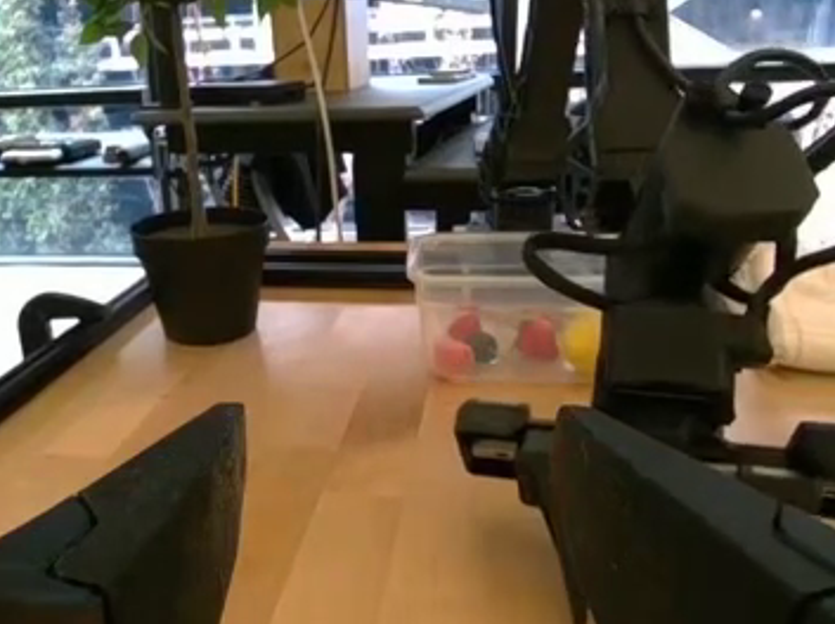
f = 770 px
(1) Tell the distance of the fingers tips to the red berry at 535,332. Reply in plain English.
Solution: Around 442 mm, I'd say.
